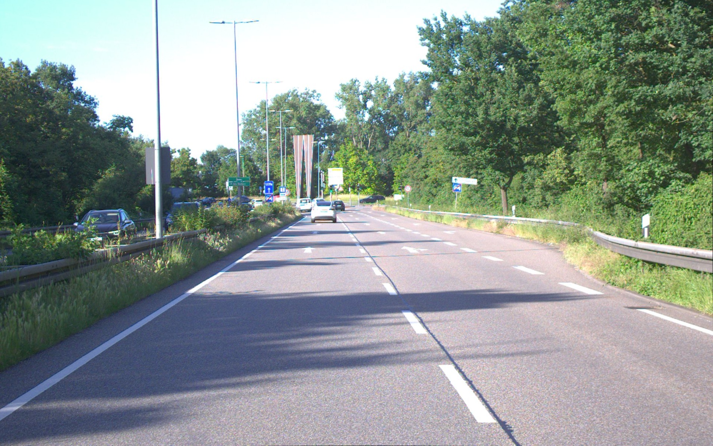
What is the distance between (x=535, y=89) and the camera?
65.2m

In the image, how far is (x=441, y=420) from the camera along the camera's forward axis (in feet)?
28.9

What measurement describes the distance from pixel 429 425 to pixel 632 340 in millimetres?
5761

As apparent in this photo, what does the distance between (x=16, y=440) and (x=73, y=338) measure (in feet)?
19.9

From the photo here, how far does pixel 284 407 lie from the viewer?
9.38 metres

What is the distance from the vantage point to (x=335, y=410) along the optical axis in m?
9.25

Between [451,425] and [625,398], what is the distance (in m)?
1.85

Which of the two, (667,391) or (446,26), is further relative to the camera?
(446,26)

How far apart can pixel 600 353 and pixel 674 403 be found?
10.1 ft

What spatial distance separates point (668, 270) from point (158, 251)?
435 inches

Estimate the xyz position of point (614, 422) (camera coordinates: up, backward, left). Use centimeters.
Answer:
(-139, -875, -179)

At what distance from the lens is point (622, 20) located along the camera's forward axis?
118 feet

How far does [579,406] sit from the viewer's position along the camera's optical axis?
371 inches

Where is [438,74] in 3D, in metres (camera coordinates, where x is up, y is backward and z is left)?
(7.82, -69.58, -4.61)

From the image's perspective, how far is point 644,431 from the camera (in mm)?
8487

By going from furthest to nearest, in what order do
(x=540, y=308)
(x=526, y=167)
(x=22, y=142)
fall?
(x=22, y=142) → (x=526, y=167) → (x=540, y=308)

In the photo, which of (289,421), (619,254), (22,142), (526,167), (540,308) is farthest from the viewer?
(22,142)

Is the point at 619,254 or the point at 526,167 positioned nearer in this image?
the point at 619,254

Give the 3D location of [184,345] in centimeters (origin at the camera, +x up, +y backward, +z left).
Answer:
(-132, -1338, 179)

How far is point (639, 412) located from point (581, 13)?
1137 inches

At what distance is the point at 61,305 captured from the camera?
15.0m

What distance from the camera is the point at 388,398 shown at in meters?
9.84

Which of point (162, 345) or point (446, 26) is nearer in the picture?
point (162, 345)
